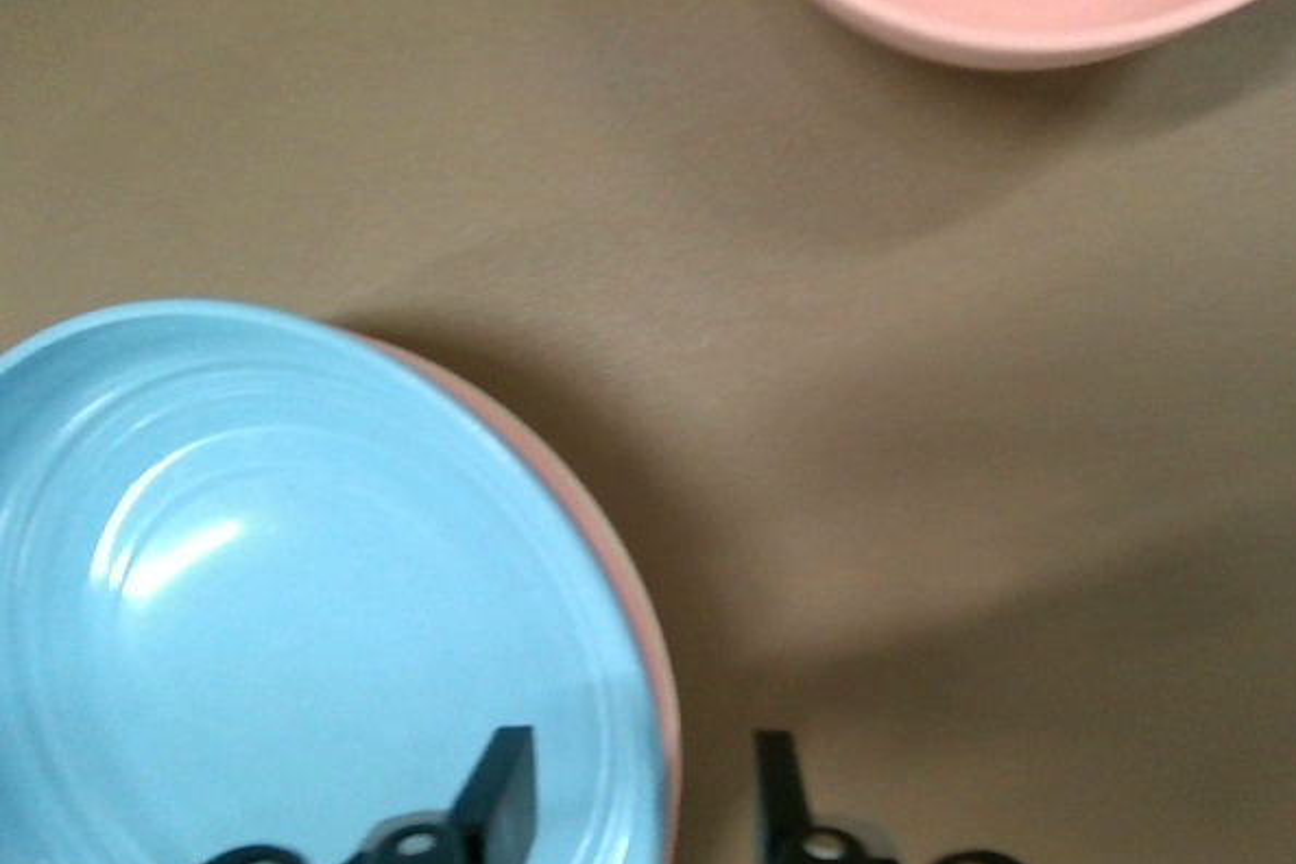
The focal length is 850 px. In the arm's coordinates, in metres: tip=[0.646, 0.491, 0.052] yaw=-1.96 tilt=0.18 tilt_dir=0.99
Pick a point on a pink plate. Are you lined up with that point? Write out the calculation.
Pink plate: pixel (653, 666)
Spot straight below the gripper: (662, 752)
Gap right in the image ≈ -0.003 m
Gap up in the image ≈ 0.017 m
Image right, in the arm's axes = (cos(yaw), sin(yaw)) = (cos(-1.96), sin(-1.96)) = (-0.379, -0.925)
Image up, in the arm's axes = (-sin(yaw), cos(yaw)) = (0.925, -0.379)
Move = gap right · image right + gap up · image up = -0.003 · (-0.379, -0.925) + 0.017 · (0.925, -0.379) = (0.017, -0.004) m
Target = tip + move = (0.646, 0.491) + (0.017, -0.004) = (0.663, 0.487) m
Distance to move = √(0.017² + (-0.004)²) = 0.017 m
Lined up (within 0.02 m)? 0.017 < 0.02, so yes
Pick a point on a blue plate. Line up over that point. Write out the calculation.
Blue plate: pixel (284, 598)
Spot straight below the gripper: (662, 752)
Gap right in the image ≈ -0.104 m
Gap up in the image ≈ 0.024 m
Image right, in the arm's axes = (cos(yaw), sin(yaw)) = (cos(-1.96), sin(-1.96)) = (-0.379, -0.925)
Image up, in the arm's axes = (-sin(yaw), cos(yaw)) = (0.925, -0.379)
Move = gap right · image right + gap up · image up = -0.104 · (-0.379, -0.925) + 0.024 · (0.925, -0.379) = (0.062, 0.087) m
Target = tip + move = (0.646, 0.491) + (0.062, 0.087) = (0.708, 0.578) m
Distance to move = √(0.062² + 0.087²) = 0.107 m
Lined up before moving (within 0.02 m)? 0.107 ≥ 0.02, so no
